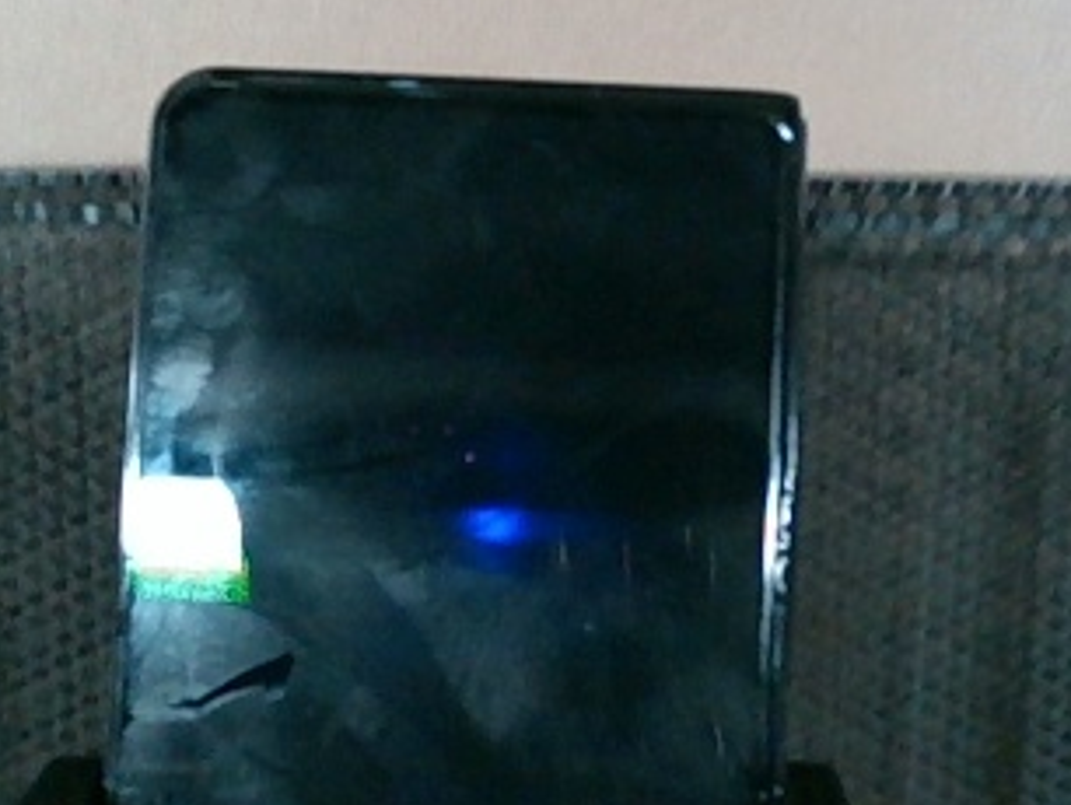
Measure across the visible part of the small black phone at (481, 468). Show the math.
Real size ~ 7.0 cm
Endpoints: (127, 452), (791, 482)
Apparent size = sqrt((791 - 127)**2 + (482 - 452)**2) = 665 px
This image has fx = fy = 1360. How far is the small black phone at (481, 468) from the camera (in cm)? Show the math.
Distance = focal length * real size / apparent size = 1360 * 7.0 / 665 = 14.3 cm
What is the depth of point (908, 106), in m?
0.226
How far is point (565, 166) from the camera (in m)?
0.146
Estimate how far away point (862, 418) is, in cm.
23.1
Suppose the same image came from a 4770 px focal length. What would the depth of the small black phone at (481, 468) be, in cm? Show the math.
Distance = focal length * real size / apparent size = 4770 * 7.0 / 665 = 50.2 cm
